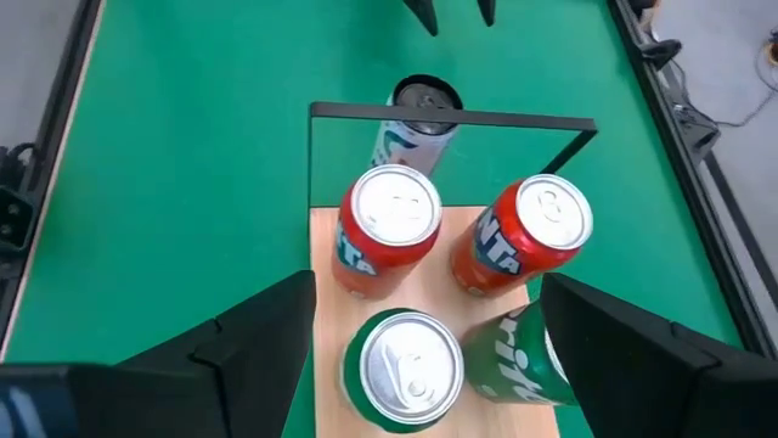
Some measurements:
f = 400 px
Suppose this picture is shown in an ordinary, unmirrored preview. Does the silver-topped can at pixel x=411, y=141 appear on the right or left side of the red-sided can at pixel x=528, y=232?
=> left
Should the gripper head left in the camera's view if it wants to get sideways closer to the red-sided can at pixel x=528, y=232?
=> no
